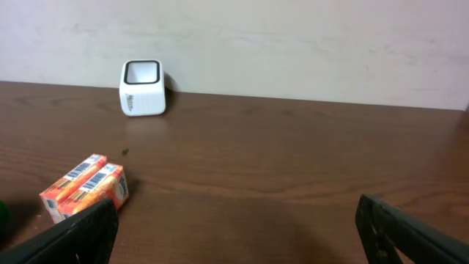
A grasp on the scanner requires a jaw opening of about 8.8 centimetres.
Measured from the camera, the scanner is 47.6 centimetres away.
